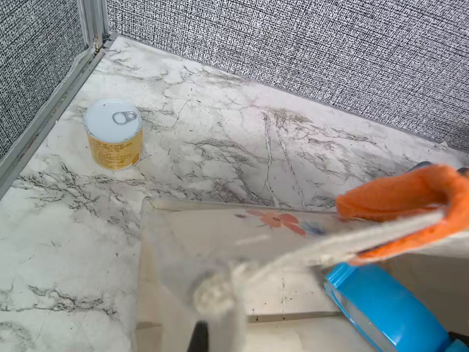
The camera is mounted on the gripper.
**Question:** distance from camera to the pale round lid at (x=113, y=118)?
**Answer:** 36.2 centimeters

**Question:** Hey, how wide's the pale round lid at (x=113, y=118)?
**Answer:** 7.4 centimeters

